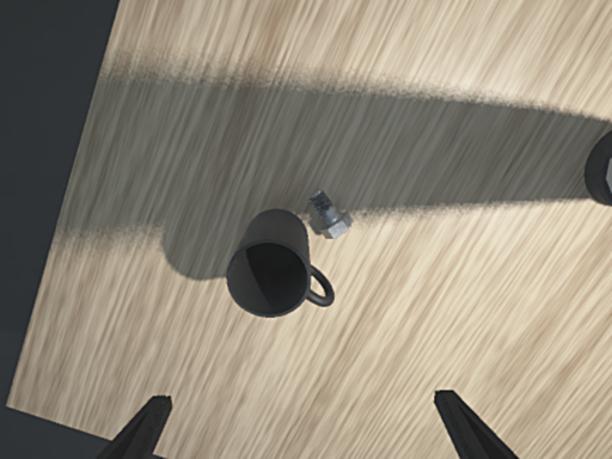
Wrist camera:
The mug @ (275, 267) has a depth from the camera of 41.0cm.
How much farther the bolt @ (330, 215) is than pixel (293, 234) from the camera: 5.1cm.
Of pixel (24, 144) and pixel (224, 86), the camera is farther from pixel (24, 144).
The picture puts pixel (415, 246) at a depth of 41.0cm.
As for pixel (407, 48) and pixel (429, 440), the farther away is pixel (429, 440).
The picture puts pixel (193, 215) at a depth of 39.6cm.
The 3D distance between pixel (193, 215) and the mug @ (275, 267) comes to 10.8cm.
